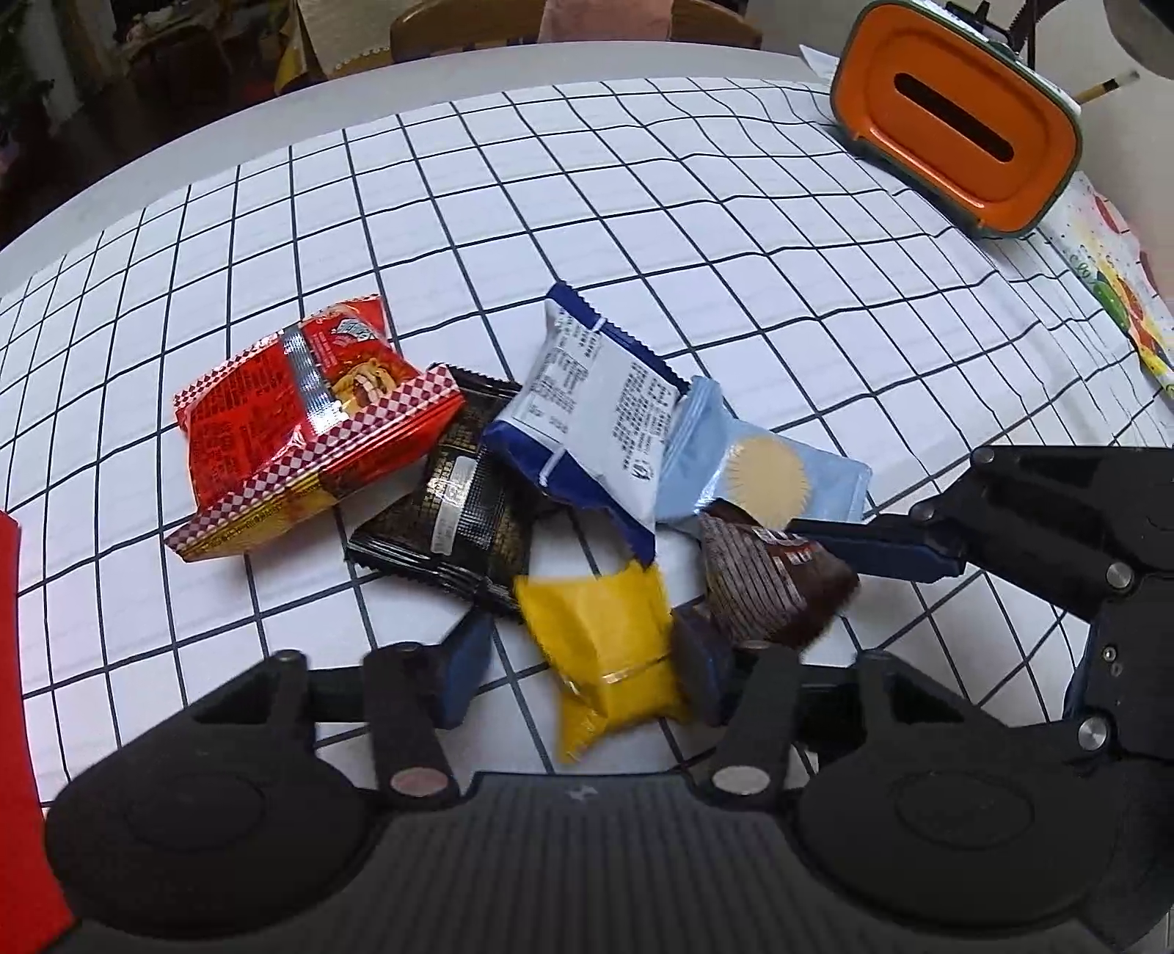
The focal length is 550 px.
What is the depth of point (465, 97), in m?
0.309
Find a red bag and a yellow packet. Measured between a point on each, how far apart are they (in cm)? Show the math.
Red bag: at (309, 426), depth ~ 14.3 cm
Yellow packet: at (610, 661), depth ~ 14.1 cm
Difference in the image plane ~ 10.6 cm
Depth difference = 14.3 - 14.1 = 0.2 cm
Distance = sqrt(difference in the image plane**2 + depth difference**2) = sqrt(10.6**2 + 0.2**2) = 10.6 cm
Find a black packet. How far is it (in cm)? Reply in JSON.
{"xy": [459, 514], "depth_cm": 15.0}
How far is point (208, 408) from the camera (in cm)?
15.1
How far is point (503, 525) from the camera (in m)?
0.155
